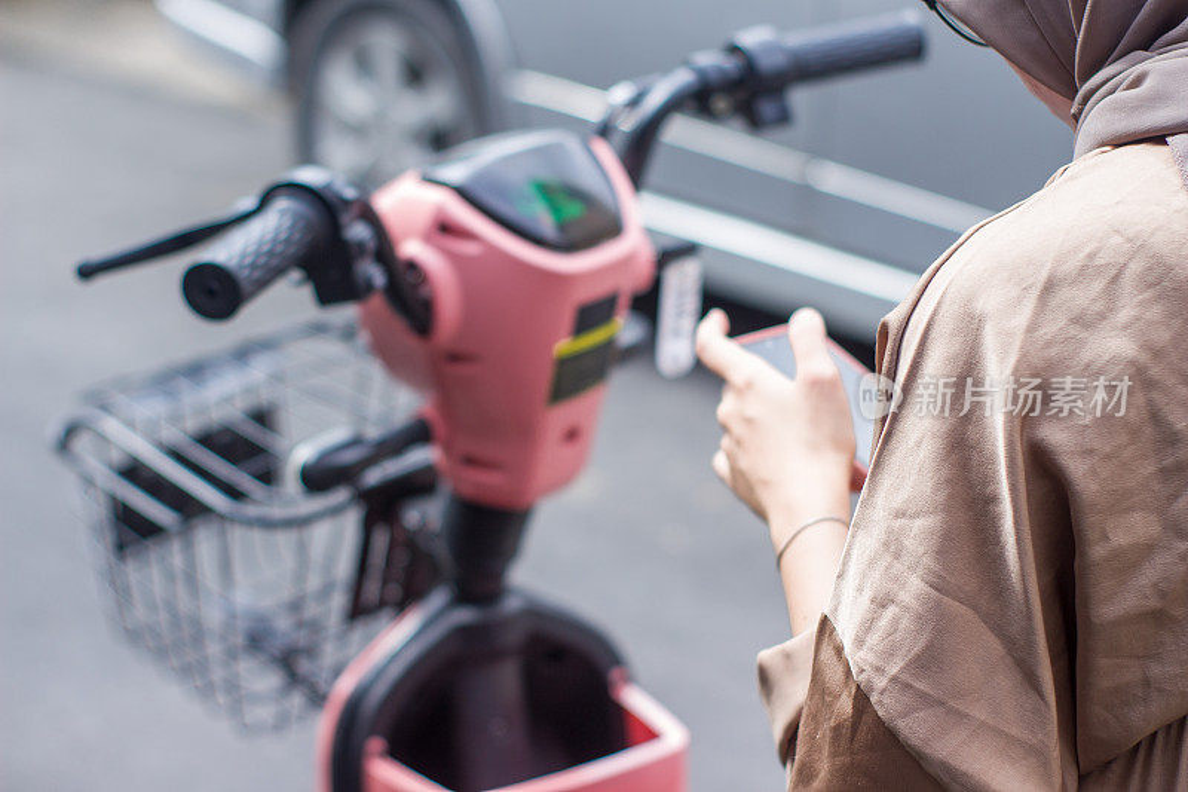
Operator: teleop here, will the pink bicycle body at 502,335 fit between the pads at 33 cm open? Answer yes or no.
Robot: Yes.
